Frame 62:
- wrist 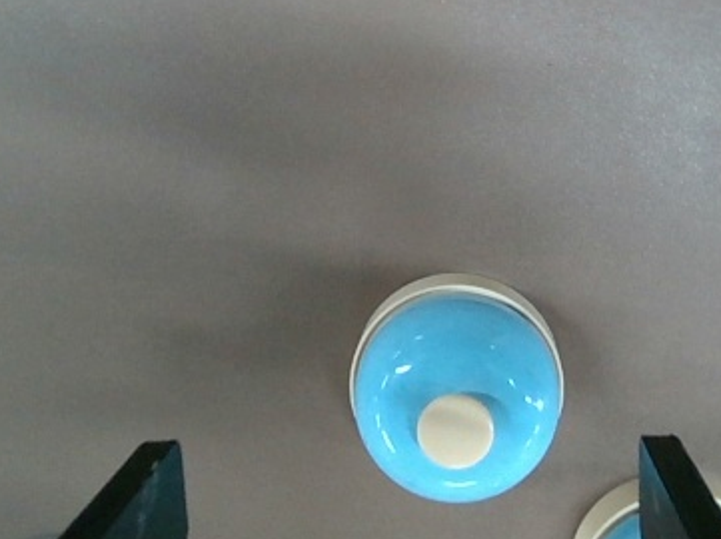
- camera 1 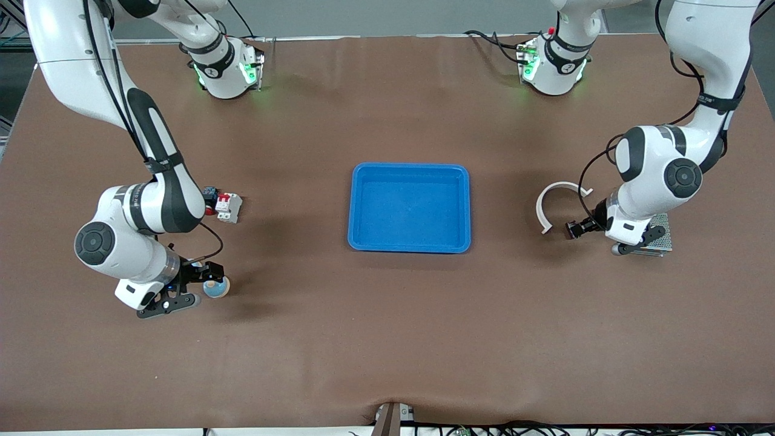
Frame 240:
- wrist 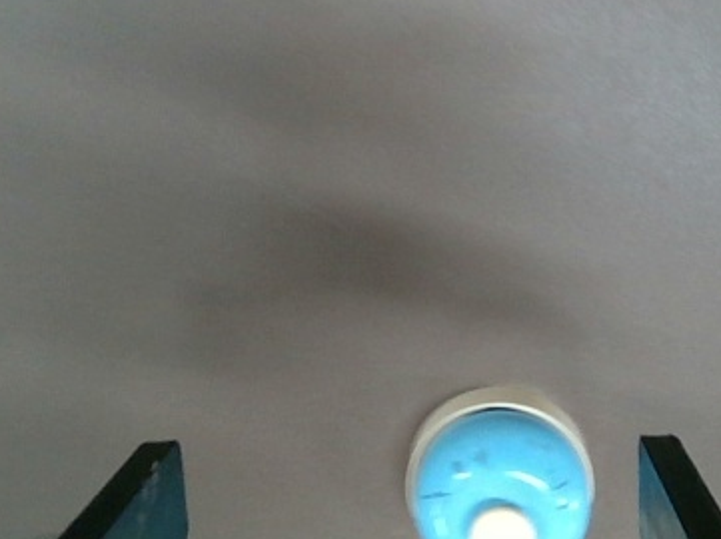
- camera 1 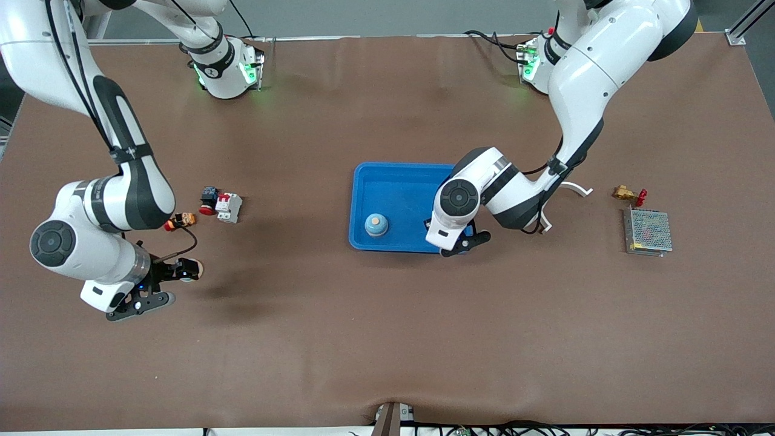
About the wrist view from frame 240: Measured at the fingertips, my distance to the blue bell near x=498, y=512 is 8.9 cm.
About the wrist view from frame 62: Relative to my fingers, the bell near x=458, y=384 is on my right.
